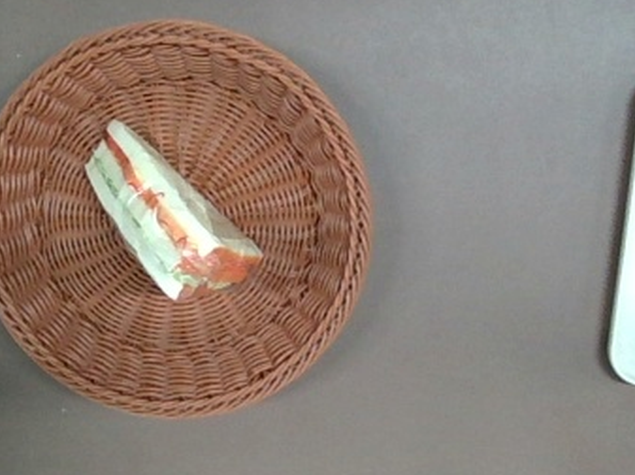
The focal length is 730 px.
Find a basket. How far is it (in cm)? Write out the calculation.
Position in the image: (40, 313)
Edges: (170, 21), (170, 417)
Apparent size = 417 − 21 = 396 px
Real size ≈ 29.2 cm
Distance from the camera = focal length × real size ÷ apparent size = 730 × 29.2 ÷ 396 = 53.8 cm
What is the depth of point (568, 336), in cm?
62.2
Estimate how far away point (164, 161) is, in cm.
53.7
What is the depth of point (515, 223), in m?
0.60
